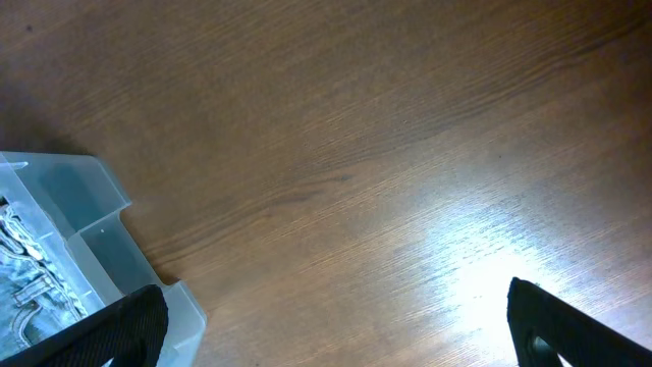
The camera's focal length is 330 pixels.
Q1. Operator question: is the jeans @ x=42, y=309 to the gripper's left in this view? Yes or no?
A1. Yes

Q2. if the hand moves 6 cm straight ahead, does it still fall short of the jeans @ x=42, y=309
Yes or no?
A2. Yes

